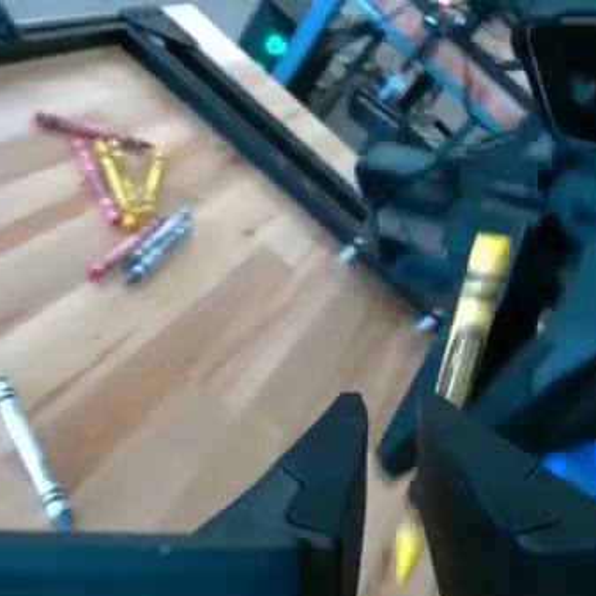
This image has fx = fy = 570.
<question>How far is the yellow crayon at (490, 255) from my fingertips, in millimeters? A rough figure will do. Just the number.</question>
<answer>68</answer>
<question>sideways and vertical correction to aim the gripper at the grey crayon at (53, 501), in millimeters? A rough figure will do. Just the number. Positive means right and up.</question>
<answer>(-156, -126)</answer>
